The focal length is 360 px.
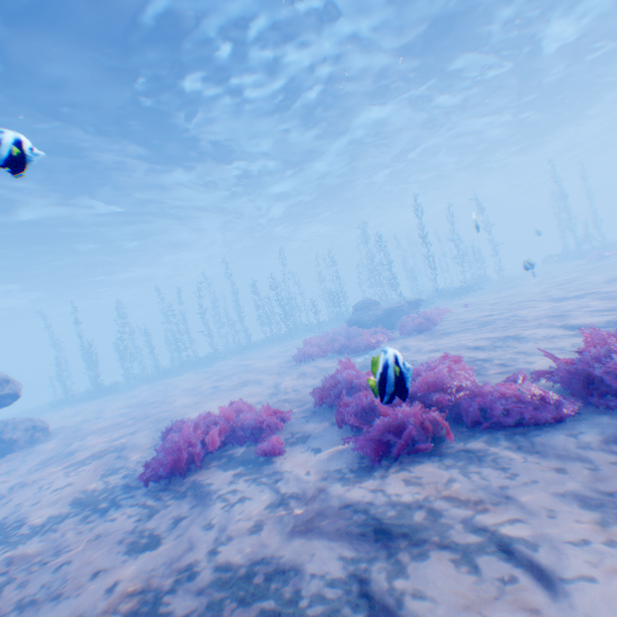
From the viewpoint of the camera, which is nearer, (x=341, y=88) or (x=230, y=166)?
(x=341, y=88)

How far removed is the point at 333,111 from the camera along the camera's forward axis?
828 inches

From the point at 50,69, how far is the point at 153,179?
1024 centimetres

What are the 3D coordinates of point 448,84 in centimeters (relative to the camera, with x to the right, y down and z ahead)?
(842, -1338, 2172)

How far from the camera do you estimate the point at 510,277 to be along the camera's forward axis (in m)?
31.5

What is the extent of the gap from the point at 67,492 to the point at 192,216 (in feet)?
93.0

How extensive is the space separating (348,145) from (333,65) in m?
9.49

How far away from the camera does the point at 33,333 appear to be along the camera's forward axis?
7432 cm

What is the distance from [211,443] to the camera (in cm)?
627

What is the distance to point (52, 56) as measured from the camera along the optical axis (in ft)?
40.5

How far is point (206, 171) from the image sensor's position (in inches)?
944

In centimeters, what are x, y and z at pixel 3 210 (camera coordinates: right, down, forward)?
(-1832, -588, 2163)

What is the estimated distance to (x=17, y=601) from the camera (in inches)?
142

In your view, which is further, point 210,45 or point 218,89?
point 218,89

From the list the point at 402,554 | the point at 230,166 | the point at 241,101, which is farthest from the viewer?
the point at 230,166

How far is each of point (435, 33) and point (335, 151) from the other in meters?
10.6

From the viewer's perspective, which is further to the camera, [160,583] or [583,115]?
[583,115]

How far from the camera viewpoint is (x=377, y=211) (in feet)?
168

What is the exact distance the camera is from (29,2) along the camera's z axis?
410 inches

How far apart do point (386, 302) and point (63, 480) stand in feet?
94.9

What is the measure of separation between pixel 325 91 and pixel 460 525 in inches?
810

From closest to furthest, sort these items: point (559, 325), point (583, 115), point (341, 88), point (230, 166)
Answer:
1. point (559, 325)
2. point (341, 88)
3. point (230, 166)
4. point (583, 115)

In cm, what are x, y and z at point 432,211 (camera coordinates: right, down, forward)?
(2181, -1701, 6367)
